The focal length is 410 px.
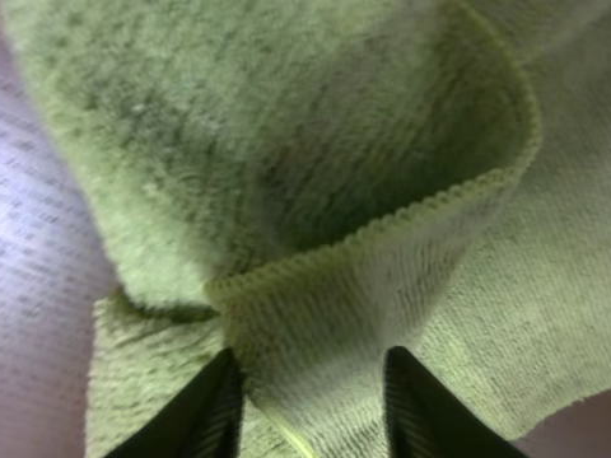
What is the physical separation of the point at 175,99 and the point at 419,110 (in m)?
0.062

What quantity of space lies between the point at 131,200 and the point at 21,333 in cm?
5.6

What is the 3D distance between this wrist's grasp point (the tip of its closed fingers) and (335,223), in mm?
43

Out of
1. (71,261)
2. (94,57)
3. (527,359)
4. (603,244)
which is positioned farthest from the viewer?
(527,359)

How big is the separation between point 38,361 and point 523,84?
0.161 meters

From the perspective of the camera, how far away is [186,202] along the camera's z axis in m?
0.105

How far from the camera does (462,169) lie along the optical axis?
11.6 centimetres

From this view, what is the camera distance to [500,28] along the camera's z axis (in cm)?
10.7

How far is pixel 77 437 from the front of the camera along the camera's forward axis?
5.51 inches

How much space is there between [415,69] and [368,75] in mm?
12

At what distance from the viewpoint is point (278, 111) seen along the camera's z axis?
0.103 metres

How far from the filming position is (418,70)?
105mm

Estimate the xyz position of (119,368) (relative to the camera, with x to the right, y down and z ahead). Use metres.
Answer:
(-0.056, 0.042, 0.124)

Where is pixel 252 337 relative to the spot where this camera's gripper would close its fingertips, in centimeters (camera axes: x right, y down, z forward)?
(-1.3, -0.8, 0.7)

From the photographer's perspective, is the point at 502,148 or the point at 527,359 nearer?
the point at 502,148

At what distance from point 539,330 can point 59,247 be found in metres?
0.169

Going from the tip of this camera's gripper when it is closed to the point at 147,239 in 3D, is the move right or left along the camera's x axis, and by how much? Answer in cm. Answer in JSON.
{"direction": "left", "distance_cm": 4.2}

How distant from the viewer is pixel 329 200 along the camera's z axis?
11.5 cm

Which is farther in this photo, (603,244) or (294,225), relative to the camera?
(603,244)

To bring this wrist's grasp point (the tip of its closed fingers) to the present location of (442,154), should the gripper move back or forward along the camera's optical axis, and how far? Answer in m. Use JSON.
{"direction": "forward", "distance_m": 0.019}

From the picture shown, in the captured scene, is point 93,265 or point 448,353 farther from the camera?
point 448,353

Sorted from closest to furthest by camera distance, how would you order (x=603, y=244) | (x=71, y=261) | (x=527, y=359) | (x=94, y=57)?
(x=94, y=57) < (x=71, y=261) < (x=603, y=244) < (x=527, y=359)

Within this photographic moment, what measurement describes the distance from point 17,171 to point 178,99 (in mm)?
45

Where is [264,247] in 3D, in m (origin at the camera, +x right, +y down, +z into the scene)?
(-0.011, 0.005, 0.115)

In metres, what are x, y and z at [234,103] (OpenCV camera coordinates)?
(-0.017, -0.030, 0.100)

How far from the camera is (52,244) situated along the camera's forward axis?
11.0 cm

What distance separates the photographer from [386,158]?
0.113 metres
